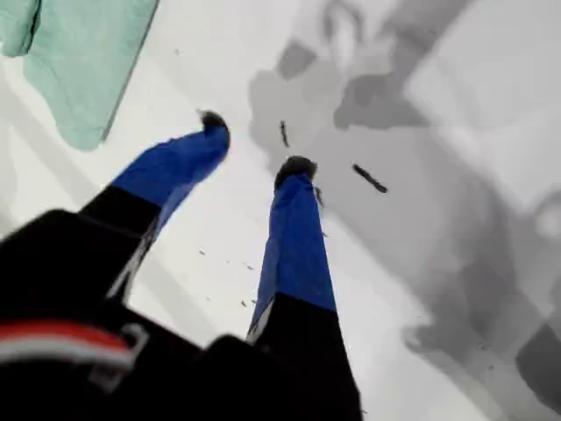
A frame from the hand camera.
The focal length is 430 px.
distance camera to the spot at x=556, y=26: 12.2 centimeters.
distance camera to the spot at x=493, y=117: 14.1 centimeters.
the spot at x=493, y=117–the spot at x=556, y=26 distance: 3.0 centimeters.
